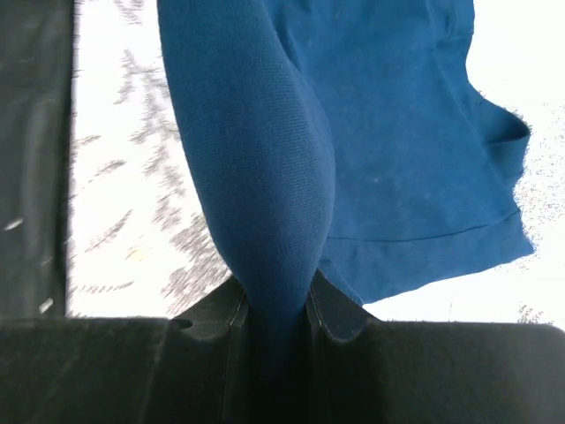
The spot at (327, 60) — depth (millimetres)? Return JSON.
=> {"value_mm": 196}
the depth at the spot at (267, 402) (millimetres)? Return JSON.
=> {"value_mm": 94}
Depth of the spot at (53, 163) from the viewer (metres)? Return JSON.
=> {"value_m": 0.202}
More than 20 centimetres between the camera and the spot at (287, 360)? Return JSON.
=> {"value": false}
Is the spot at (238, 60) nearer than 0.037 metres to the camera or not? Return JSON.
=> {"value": false}
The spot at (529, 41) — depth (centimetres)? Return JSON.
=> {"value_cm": 23.4}
